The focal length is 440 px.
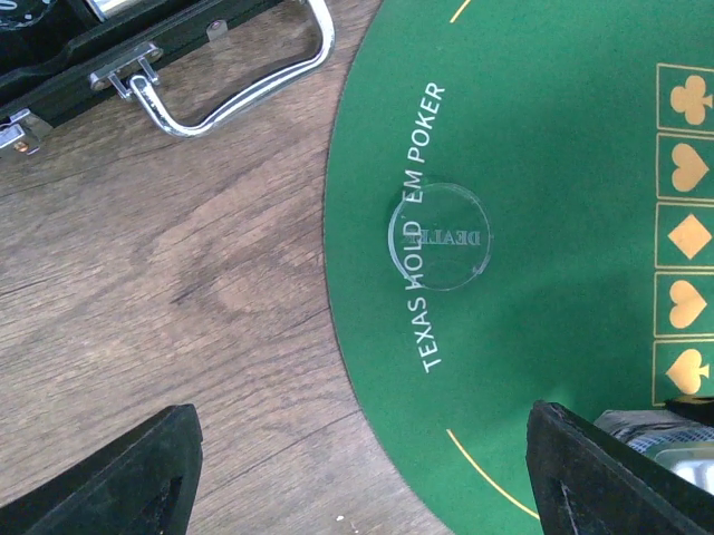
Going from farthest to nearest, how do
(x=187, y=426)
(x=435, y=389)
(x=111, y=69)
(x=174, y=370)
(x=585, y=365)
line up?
(x=585, y=365), (x=435, y=389), (x=174, y=370), (x=111, y=69), (x=187, y=426)

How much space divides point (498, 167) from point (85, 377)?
0.25 m

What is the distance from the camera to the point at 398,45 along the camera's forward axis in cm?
24.6

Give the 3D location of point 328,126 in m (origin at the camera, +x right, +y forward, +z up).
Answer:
(-0.018, 0.240, 0.079)

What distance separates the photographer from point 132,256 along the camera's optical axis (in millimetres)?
220

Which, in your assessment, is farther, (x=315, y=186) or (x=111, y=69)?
(x=315, y=186)

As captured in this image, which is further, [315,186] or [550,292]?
[550,292]

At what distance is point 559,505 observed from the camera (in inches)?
3.21

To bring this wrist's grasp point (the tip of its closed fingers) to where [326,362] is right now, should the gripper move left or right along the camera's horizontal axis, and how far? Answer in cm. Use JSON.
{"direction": "left", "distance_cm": 2.0}

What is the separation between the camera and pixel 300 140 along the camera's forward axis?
0.24 m

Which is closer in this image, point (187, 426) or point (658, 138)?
point (187, 426)

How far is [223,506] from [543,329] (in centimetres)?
20.9

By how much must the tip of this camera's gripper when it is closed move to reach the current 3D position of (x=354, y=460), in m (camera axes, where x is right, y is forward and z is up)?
(-0.005, 0.150, -0.072)

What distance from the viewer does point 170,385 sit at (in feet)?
0.74

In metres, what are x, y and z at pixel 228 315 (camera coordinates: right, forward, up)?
(-0.070, 0.230, -0.024)

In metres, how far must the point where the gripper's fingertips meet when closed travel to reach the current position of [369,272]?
0.15

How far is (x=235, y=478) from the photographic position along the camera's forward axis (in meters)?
0.23

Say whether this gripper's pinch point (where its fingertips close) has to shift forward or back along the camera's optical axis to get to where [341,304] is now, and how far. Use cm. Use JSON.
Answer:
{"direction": "forward", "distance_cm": 14.6}

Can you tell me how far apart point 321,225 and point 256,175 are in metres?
0.04

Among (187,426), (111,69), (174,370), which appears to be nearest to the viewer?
(187,426)

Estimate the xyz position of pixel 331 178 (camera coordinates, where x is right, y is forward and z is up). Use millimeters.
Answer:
(-16, 239, 50)

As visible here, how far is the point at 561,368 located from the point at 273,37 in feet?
0.84

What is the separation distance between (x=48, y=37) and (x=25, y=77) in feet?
0.10

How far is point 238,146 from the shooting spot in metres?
0.23

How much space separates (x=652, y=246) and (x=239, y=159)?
10.36 inches

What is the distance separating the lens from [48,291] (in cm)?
21.2

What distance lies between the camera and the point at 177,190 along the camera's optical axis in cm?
22.4
